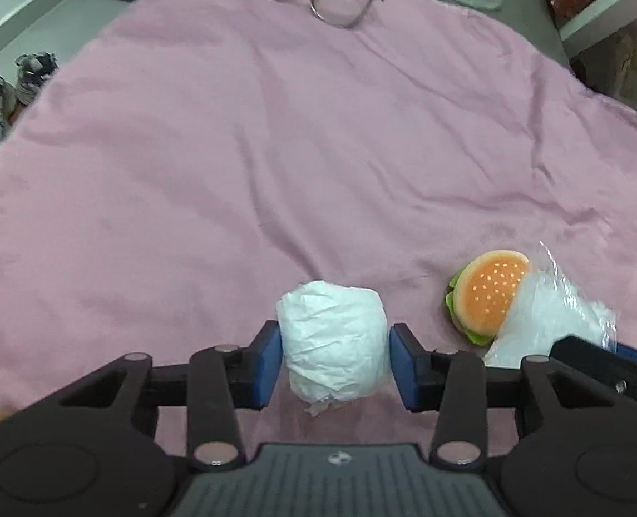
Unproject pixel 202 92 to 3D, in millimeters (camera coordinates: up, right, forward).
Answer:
(117, -84, 271)

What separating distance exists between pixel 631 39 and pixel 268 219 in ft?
2.56

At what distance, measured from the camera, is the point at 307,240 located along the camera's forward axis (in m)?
0.24

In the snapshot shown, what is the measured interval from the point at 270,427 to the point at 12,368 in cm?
14.9

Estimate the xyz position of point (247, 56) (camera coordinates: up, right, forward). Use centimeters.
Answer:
(15.3, -5.6, 28.8)

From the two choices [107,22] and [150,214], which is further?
[107,22]

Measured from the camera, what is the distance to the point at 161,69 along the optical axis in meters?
0.28

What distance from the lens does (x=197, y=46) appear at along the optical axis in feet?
0.94

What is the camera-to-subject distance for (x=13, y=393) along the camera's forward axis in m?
0.17

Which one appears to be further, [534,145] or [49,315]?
[534,145]

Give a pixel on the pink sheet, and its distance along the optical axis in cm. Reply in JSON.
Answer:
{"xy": [242, 152], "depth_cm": 25.8}

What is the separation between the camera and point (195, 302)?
0.708ft

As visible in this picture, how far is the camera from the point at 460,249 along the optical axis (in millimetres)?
253

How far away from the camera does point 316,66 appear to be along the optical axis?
0.30m

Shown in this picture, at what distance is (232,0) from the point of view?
32.5cm

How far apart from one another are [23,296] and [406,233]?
9.36 inches

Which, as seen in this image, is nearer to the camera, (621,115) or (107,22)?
(621,115)

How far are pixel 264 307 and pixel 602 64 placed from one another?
2.828ft

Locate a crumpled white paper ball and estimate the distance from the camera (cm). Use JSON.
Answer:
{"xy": [332, 345], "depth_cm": 13.7}
